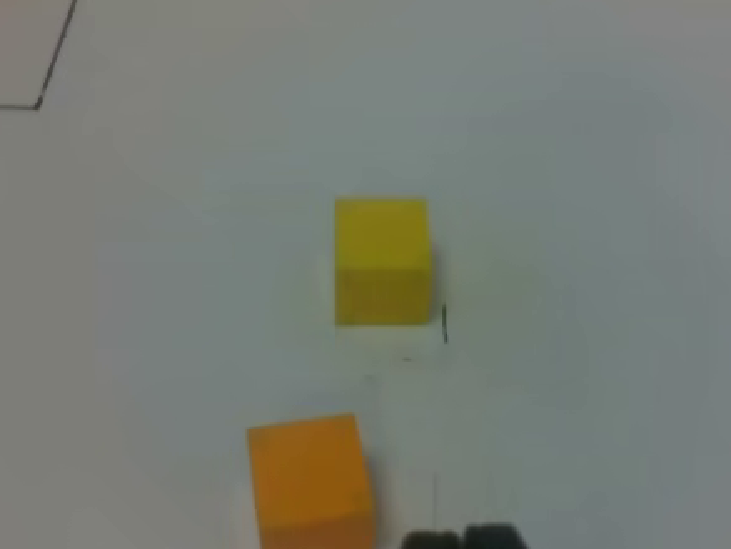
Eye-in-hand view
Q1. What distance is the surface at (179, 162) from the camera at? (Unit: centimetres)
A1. 50.9 centimeters

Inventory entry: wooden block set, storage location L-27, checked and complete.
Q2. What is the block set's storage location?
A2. Location L-27.

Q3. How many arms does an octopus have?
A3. An octopus has eight arms.

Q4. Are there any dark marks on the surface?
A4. Yes, there are a few dark lines and marks on the surface.

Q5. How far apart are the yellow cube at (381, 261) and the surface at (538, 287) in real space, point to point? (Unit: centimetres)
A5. 8.6 centimeters

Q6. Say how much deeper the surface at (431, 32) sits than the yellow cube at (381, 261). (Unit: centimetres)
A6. 16.5 centimeters

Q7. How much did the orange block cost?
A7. Can't tell from the photo.

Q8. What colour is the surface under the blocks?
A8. The surface is a greyish white.

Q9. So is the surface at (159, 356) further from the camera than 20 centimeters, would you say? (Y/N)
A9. Y

